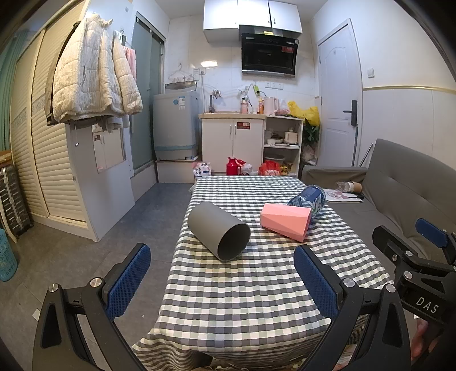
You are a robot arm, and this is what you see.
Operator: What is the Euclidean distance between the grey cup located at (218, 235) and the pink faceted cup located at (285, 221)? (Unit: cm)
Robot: Just about 14.2 centimeters.
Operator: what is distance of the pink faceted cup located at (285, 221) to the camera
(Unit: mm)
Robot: It's roughly 317 millimeters from the lens.
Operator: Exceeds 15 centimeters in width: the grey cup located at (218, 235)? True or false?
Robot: false
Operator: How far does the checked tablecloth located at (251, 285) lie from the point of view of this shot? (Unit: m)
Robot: About 0.231 meters from the camera.
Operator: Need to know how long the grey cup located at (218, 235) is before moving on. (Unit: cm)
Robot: Estimated 11.5 centimeters.
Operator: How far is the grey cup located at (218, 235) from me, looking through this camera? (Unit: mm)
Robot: Maybe 253 millimeters.
